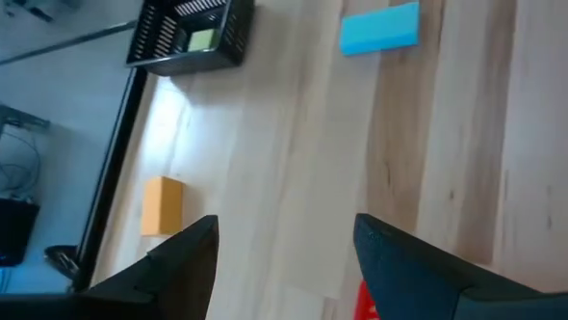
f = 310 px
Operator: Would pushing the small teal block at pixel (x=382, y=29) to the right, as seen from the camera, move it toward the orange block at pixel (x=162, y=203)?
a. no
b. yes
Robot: a.
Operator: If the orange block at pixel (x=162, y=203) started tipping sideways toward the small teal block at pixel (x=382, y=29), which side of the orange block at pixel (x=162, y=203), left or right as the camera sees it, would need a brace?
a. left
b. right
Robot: b.
